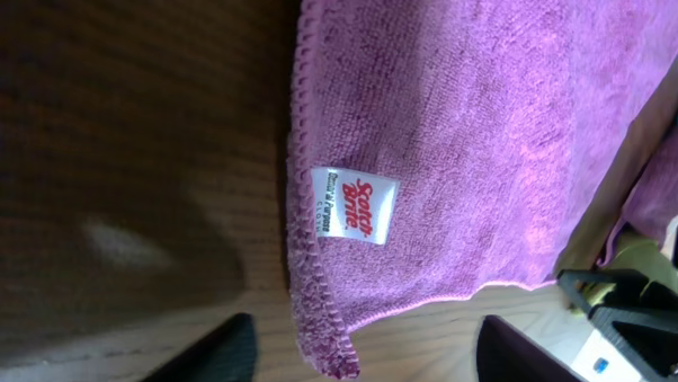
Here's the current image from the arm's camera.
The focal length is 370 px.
1. The cloth located at (471, 99): which way does the white tag have to move to get there, right or left?
right
2. If the gripper moves 3.4 centimeters straight forward, do its fingertips overshoot the position level with the cloth located at (471, 99)? (yes/no)
no
3. Considering only the image's vertical axis, to reach the cloth located at (471, 99), which way does the white tag need to move?
up
